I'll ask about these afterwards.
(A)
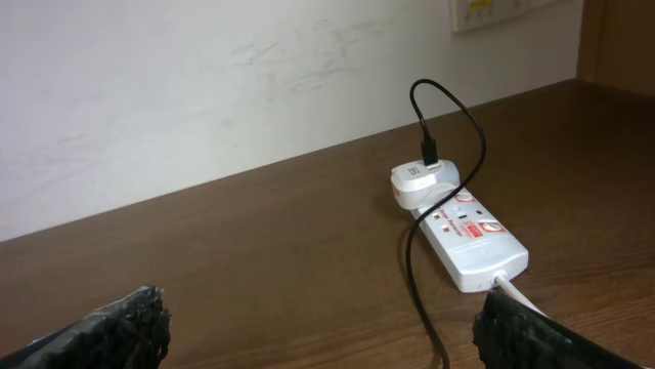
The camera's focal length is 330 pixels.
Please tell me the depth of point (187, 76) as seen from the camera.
approximately 538 millimeters
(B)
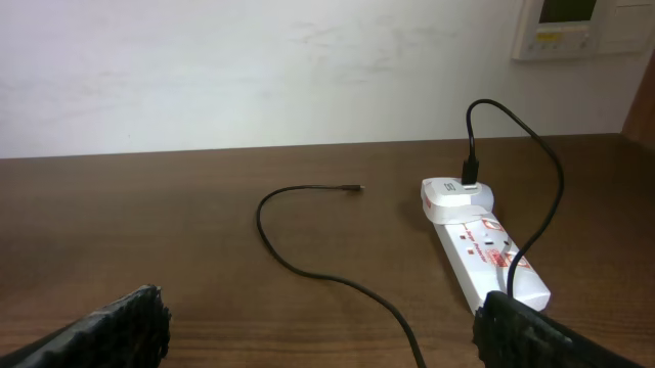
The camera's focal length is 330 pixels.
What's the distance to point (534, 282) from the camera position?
approximately 285 millimeters
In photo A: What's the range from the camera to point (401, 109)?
approximately 611 millimeters
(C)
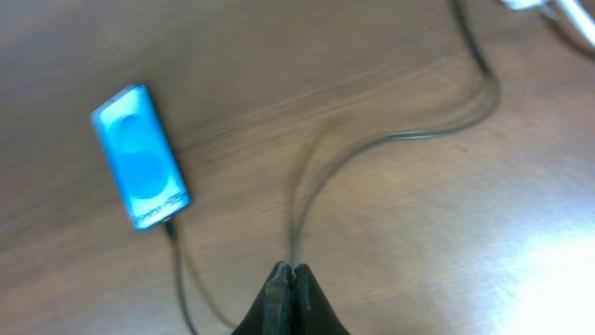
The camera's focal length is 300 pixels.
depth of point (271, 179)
approximately 309 millimeters
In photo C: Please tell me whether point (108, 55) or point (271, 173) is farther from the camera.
point (108, 55)
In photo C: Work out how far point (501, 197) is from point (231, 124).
approximately 266 millimeters
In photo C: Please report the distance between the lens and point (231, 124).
approximately 328 millimeters
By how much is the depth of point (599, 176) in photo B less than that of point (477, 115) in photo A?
107 millimeters
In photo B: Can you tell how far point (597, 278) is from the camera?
approximately 318 millimeters
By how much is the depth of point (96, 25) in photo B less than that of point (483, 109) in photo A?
88 millimeters
